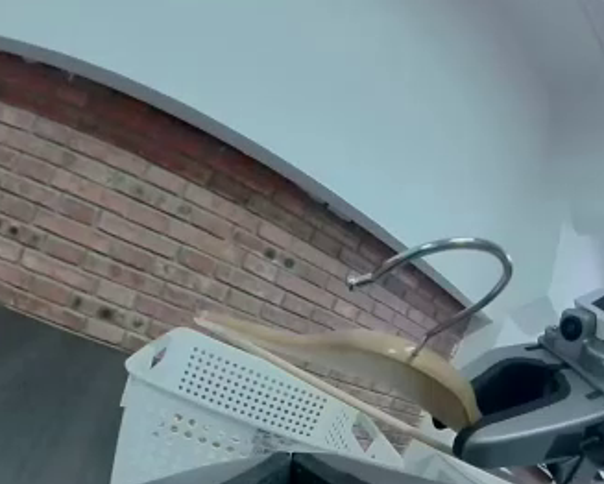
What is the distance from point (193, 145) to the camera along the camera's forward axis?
2.609ft

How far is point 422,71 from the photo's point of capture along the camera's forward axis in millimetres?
1001

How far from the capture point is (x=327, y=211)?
3.208 ft

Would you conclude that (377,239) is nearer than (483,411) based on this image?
No

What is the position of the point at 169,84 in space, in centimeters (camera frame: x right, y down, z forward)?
(-31.9, -41.0, 64.8)

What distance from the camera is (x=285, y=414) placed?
461 mm

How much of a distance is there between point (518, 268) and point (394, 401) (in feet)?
3.142

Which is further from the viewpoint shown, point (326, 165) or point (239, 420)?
point (326, 165)

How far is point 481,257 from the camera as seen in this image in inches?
45.23

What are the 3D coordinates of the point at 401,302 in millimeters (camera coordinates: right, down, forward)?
(424, 240, 1128)

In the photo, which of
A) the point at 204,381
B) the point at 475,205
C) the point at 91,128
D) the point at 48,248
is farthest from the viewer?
the point at 475,205

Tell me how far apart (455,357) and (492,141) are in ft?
3.533

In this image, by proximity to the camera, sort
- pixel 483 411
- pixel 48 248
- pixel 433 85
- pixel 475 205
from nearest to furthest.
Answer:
pixel 483 411
pixel 48 248
pixel 433 85
pixel 475 205

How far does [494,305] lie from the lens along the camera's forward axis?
4.005 ft

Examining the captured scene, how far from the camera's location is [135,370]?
0.226 m

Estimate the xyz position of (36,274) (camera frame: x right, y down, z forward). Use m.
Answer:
(-0.733, 0.044, 0.592)

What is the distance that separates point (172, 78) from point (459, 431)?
849 mm

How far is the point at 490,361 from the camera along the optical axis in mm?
173

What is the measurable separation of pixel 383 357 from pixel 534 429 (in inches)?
3.98

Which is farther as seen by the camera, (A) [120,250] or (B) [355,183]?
(B) [355,183]

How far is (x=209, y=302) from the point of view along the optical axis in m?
0.802

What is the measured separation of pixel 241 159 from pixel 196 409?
2.483 ft

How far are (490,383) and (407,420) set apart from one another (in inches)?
52.58
